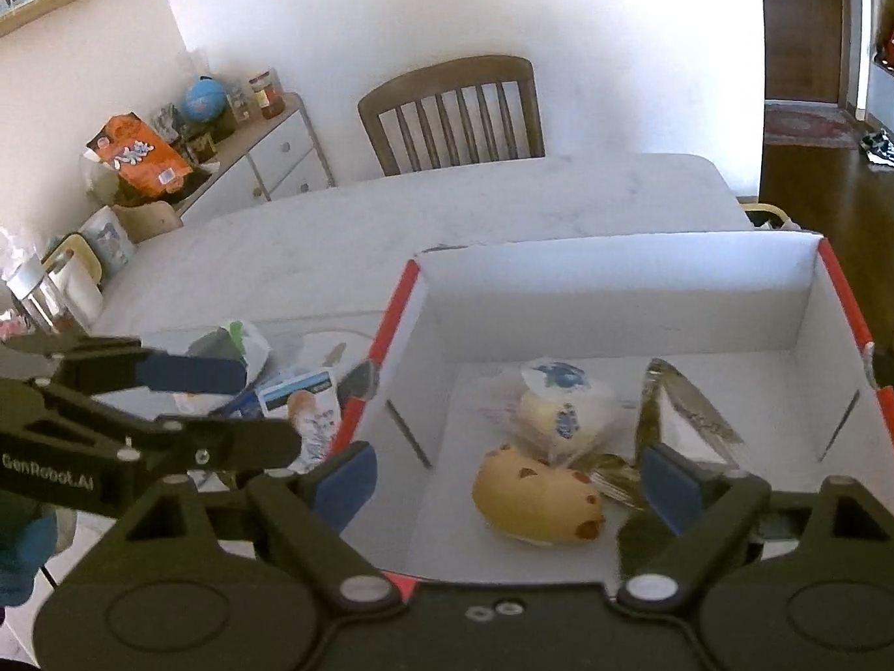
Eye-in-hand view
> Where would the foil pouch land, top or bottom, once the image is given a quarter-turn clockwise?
bottom
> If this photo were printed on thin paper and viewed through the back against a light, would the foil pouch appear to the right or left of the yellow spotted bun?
left
